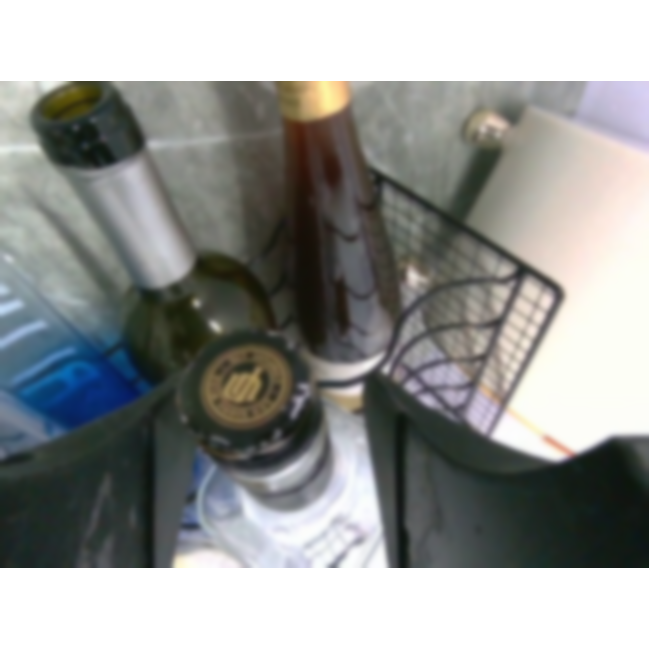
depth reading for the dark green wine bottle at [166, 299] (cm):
18
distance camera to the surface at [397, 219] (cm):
35
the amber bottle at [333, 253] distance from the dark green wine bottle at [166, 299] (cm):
9
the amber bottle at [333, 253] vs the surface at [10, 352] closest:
surface at [10, 352]
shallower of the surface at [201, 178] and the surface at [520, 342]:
surface at [201, 178]
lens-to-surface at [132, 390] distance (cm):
24
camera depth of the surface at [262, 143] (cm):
23
